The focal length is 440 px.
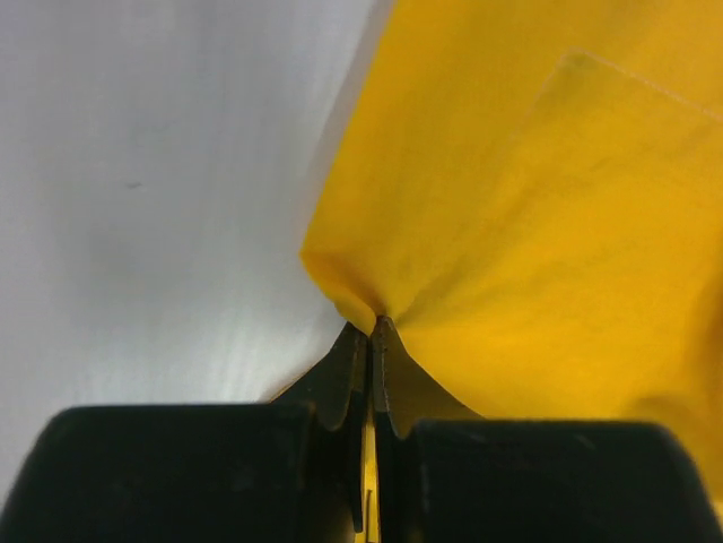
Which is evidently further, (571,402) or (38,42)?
(571,402)

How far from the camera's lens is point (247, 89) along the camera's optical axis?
101 millimetres

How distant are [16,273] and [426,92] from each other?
120mm

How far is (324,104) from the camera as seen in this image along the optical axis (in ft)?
0.346

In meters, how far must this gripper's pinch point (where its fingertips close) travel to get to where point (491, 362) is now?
0.046

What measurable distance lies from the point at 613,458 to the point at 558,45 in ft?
0.348

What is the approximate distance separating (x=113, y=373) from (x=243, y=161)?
0.088 metres

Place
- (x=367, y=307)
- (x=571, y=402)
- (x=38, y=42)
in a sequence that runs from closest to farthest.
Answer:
(x=38, y=42) < (x=367, y=307) < (x=571, y=402)

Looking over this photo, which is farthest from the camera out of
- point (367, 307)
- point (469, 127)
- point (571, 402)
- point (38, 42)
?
point (571, 402)

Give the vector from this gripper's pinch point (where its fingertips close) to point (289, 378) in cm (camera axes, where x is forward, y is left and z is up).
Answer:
(0.8, 2.9, -1.9)

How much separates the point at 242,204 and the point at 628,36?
0.105 metres

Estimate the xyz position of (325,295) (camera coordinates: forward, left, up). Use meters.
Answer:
(0.138, 0.013, -0.007)

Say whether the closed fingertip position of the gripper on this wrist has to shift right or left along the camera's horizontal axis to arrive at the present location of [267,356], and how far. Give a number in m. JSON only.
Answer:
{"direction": "left", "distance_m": 0.035}

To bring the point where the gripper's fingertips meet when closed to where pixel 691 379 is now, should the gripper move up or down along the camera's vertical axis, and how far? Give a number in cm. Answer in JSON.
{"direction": "down", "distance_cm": 2.1}

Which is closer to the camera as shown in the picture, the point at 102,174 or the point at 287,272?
the point at 102,174

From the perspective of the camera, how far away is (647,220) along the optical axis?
133 millimetres

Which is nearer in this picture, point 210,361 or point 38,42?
point 38,42

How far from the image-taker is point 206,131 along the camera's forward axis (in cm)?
10.5

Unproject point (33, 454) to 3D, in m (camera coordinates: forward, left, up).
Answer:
(0.033, 0.025, -0.014)

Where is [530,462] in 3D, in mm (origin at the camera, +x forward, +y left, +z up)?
(31, -12, -13)

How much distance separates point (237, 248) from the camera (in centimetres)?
12.4

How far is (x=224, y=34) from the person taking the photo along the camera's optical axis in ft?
0.309

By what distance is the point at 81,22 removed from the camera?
9.0 cm

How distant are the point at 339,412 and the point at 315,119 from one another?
0.228 ft

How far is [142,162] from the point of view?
107 mm

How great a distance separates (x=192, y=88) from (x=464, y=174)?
72mm

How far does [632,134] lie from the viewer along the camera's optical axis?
0.390 ft
